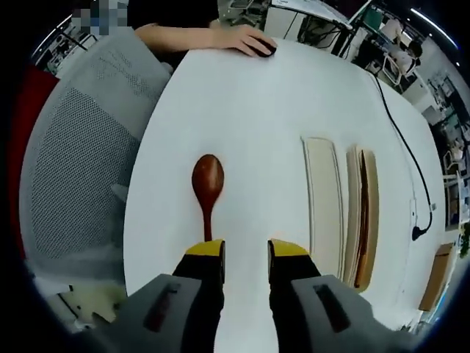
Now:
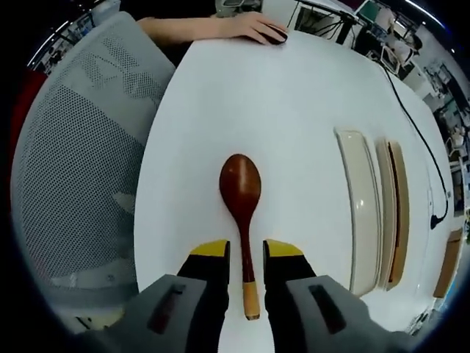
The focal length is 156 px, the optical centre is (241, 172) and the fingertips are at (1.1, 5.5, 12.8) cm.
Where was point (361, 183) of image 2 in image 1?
[324, 187]
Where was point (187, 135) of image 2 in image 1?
[173, 137]
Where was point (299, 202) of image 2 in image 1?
[257, 199]
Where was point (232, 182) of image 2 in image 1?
[202, 178]
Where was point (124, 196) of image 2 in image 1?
[118, 187]
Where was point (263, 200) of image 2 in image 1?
[225, 194]
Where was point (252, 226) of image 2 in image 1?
[214, 215]
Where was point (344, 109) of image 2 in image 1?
[316, 118]
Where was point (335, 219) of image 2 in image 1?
[291, 218]
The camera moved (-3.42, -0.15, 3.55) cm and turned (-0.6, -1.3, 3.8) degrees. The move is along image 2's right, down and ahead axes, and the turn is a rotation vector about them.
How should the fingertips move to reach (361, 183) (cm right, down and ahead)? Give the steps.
Same point in image 1: (324, 187)
Lens distortion: too large to triangulate
Estimated depth ≈ 15.8 cm
Right of the camera ≈ 15.6 cm
Down from the camera ≈ 1.5 cm
Offset = (right, down, depth) − fingertips = (15.6, 1.5, 15.8) − (1.1, 5.5, 12.8) = (14.5, -4.0, 3.0) cm
Is that point where the fingertips would close? no
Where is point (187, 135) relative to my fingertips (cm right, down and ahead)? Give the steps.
Same point in image 1: (173, 137)
Lens distortion: too large to triangulate
Estimated depth ≈ 17.2 cm
Right of the camera ≈ -6.4 cm
Down from the camera ≈ -4.3 cm
Offset = (right, down, depth) − fingertips = (-6.4, -4.3, 17.2) − (1.1, 5.5, 12.8) = (-7.5, -9.8, 4.4) cm
Is that point where the fingertips would close? no
